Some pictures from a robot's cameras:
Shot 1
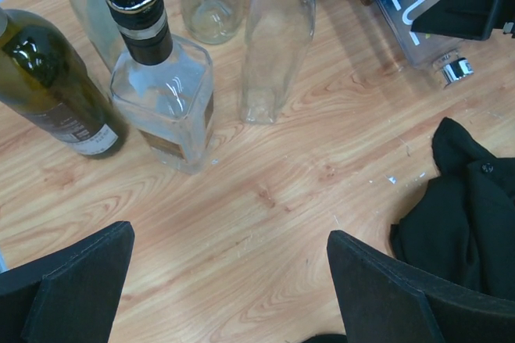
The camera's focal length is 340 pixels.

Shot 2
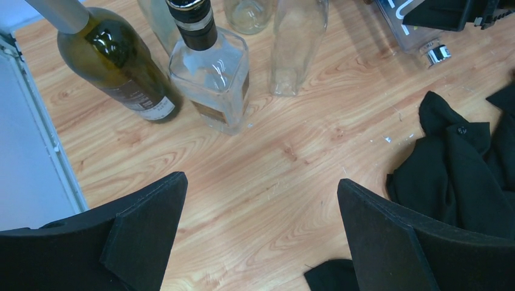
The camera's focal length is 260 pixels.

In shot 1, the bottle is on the left.
